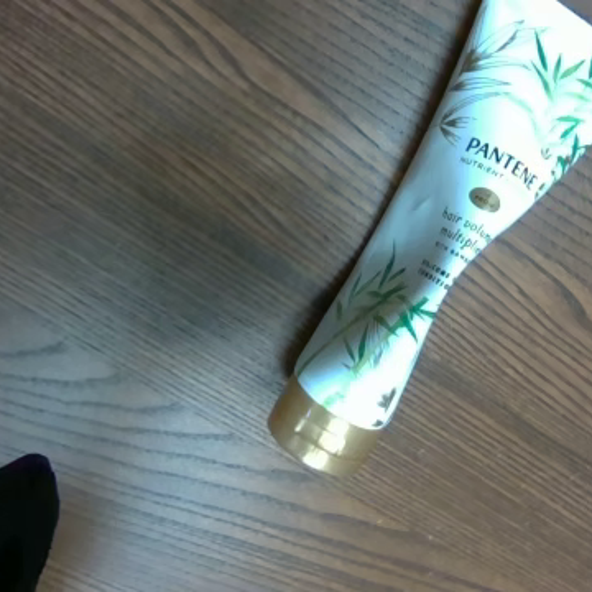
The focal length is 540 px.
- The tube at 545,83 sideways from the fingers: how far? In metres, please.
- 0.084 m right, approximately.
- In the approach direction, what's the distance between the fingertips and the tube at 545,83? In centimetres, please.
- 14.8 cm along the approach axis.
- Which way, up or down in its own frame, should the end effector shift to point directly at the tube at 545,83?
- To aim directly at the tube at 545,83, the end effector must shift, in its own frame, up.
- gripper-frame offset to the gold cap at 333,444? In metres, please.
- It's 0.004 m right, 0.081 m down and 0.102 m forward.
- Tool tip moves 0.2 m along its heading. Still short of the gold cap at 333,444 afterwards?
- no
